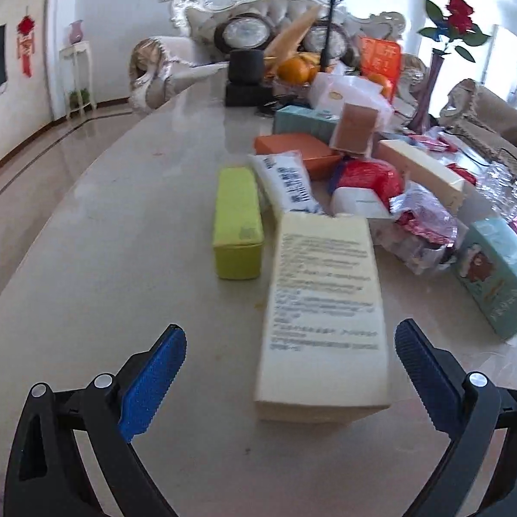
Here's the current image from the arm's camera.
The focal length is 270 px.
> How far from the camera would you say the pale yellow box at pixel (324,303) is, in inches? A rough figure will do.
4 in
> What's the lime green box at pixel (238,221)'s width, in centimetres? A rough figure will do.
3 cm
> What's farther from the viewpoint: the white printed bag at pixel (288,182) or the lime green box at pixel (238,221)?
The white printed bag
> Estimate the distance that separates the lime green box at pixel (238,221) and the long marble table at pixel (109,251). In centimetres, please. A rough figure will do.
11 cm
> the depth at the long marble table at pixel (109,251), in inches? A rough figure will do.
6 in
